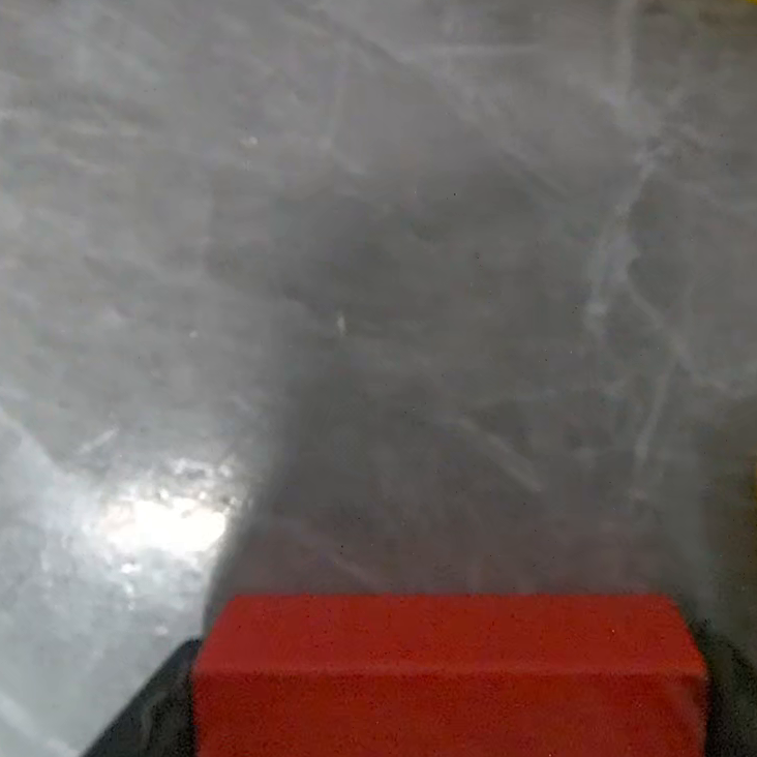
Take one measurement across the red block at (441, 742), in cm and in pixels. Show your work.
Physical size ≈ 5.8 cm
Edge pixels: (197, 742), (702, 742)
Apparent size = 702 − 197 = 505 px
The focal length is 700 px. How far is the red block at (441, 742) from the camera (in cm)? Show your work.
Depth = focal length × physical size / apparent size = 700 × 5.8 / 505 = 8.0 cm
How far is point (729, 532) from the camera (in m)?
0.094
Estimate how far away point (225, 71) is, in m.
0.084
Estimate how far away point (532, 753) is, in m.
0.079
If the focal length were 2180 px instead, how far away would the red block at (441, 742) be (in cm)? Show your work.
Depth = focal length × physical size / apparent size = 2180 × 5.8 / 505 = 25.0 cm
